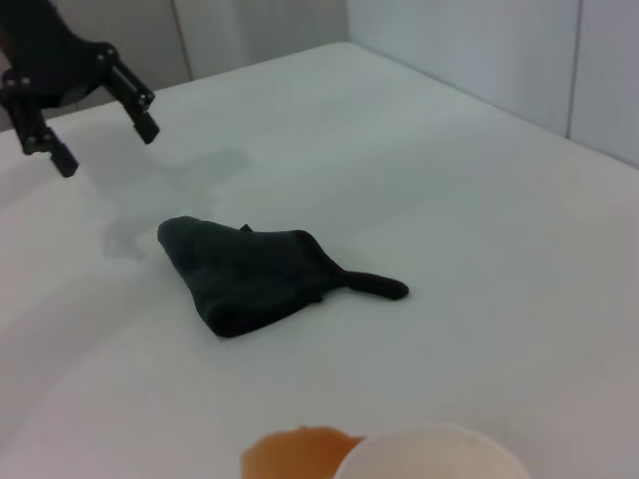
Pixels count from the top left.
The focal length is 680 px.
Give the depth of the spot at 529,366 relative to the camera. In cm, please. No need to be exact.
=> 39 cm
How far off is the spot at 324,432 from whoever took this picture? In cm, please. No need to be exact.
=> 36 cm
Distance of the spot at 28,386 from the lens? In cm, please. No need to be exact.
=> 42 cm
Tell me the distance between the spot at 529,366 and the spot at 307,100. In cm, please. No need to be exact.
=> 43 cm
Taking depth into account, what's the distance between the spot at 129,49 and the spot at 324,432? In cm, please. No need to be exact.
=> 163 cm
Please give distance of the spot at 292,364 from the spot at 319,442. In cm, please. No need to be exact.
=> 6 cm
